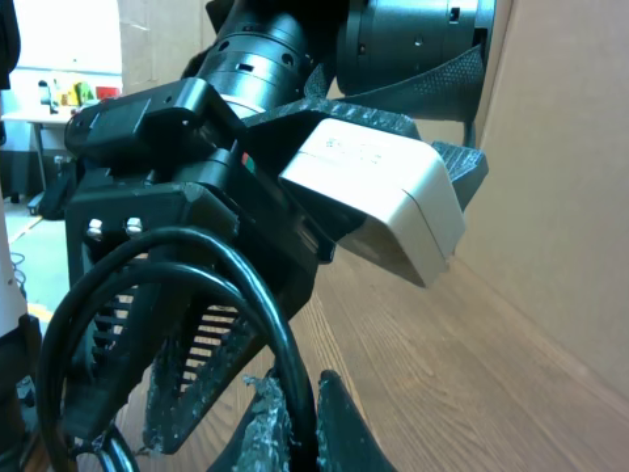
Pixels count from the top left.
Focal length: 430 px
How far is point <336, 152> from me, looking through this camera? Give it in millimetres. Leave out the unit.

123

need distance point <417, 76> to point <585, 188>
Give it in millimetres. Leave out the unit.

631

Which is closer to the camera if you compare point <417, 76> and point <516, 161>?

point <417, 76>

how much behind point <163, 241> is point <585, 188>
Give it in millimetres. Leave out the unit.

558

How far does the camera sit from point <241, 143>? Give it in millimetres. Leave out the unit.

141

